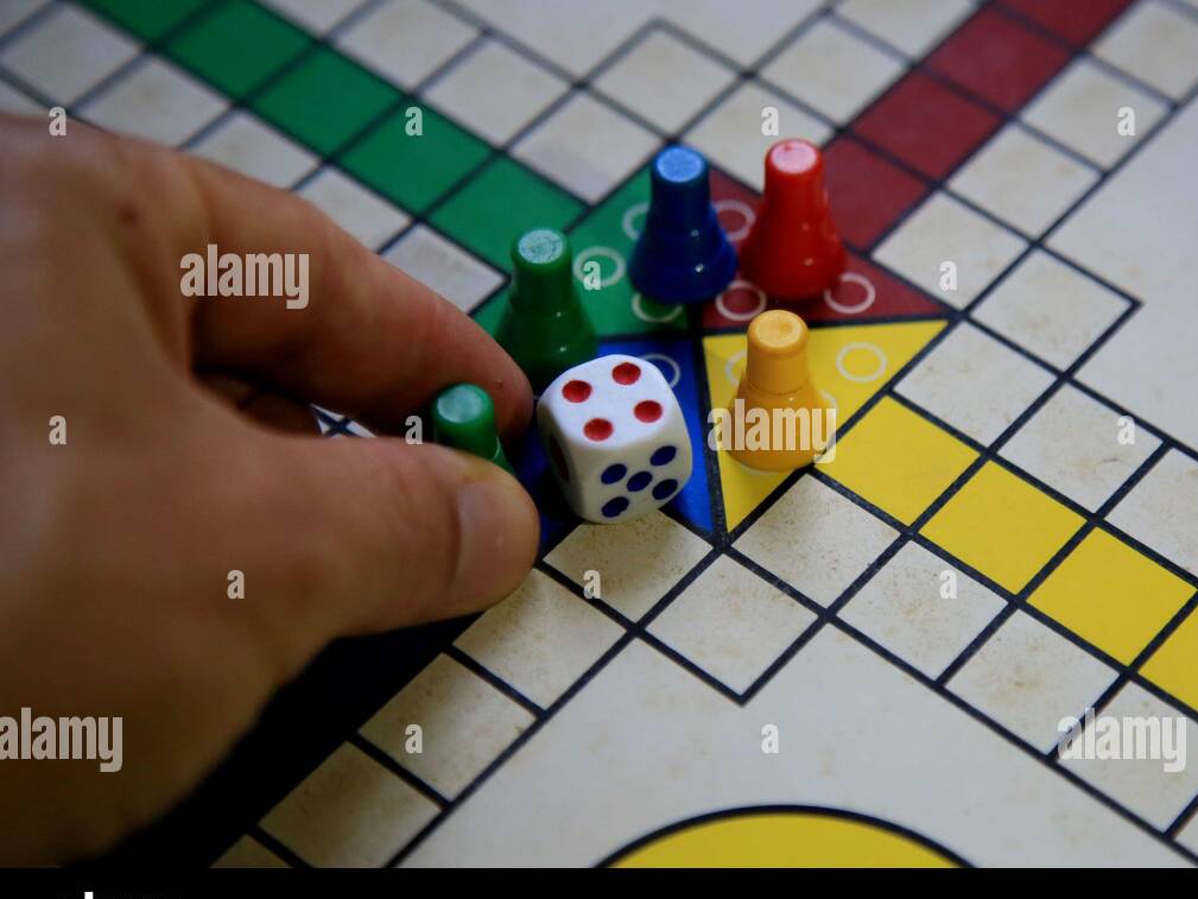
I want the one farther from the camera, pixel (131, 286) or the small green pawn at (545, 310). small green pawn at (545, 310)
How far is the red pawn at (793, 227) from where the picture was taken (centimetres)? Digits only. 35.9
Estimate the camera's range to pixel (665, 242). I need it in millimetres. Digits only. 359
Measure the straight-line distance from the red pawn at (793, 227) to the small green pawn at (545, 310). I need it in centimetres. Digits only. 3.8
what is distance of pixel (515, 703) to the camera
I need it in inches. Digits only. 13.1
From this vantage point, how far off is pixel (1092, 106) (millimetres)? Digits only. 389
